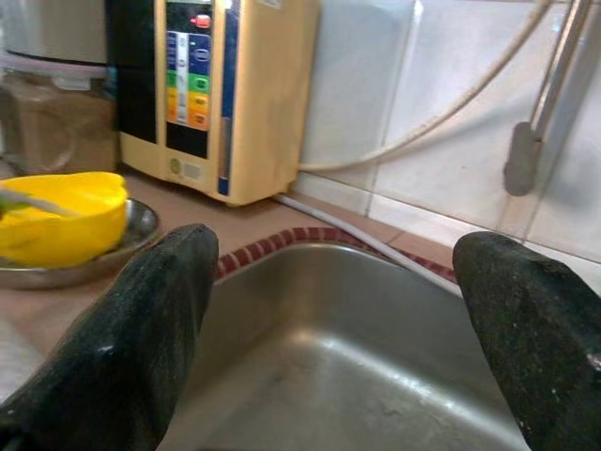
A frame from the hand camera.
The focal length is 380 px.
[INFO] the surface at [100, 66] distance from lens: 18.5 in.
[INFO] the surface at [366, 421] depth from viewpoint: 15.4 in.
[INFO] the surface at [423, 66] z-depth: 17.2 in.
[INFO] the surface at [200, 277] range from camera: 3.4 in.
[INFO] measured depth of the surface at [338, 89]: 19.6 in.
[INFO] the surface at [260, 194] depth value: 17.8 in.
